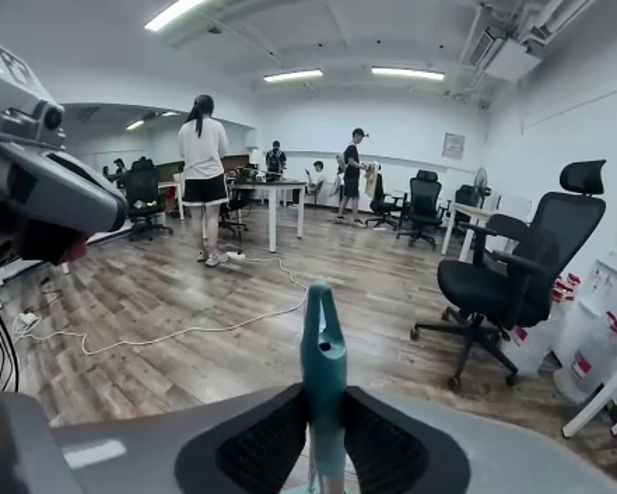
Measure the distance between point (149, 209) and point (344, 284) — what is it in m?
3.006

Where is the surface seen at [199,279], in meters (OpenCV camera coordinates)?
(-0.941, 0.252, 1.707)

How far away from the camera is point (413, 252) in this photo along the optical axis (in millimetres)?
2683

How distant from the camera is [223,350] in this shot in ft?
3.186

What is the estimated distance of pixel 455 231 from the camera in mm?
4058

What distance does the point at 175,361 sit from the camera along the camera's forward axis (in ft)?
2.844

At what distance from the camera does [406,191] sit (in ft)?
15.401

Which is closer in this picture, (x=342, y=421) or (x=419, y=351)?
(x=342, y=421)

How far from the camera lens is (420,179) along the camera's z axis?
3130 millimetres

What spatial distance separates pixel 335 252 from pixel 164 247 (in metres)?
2.171

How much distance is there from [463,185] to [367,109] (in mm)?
2752

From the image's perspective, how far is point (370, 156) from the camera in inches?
188.71

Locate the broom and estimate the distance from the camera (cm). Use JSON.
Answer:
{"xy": [322, 353], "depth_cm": 8.7}

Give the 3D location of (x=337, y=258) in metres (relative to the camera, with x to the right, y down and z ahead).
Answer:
(0.322, 0.119, 2.306)

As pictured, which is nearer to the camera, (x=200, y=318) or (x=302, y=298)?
(x=200, y=318)

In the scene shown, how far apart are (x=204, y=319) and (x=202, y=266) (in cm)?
87.9

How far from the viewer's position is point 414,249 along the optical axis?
2797 millimetres

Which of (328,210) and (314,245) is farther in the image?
(328,210)
